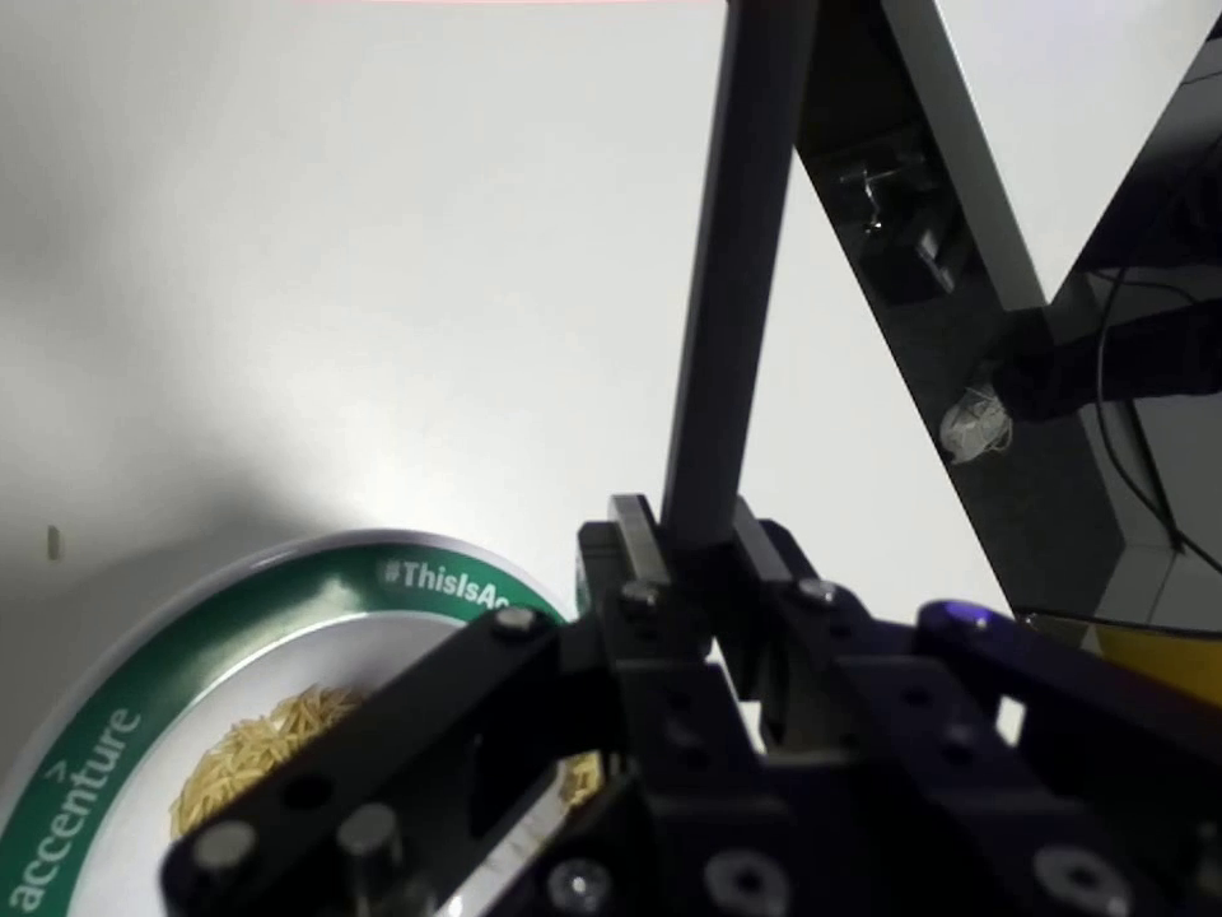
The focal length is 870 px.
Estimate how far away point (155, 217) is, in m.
0.22
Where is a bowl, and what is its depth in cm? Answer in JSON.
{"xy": [243, 637], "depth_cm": 18.3}
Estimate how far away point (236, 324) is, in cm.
23.2
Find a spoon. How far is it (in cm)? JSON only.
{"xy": [742, 256], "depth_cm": 13.1}
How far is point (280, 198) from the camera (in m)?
0.24
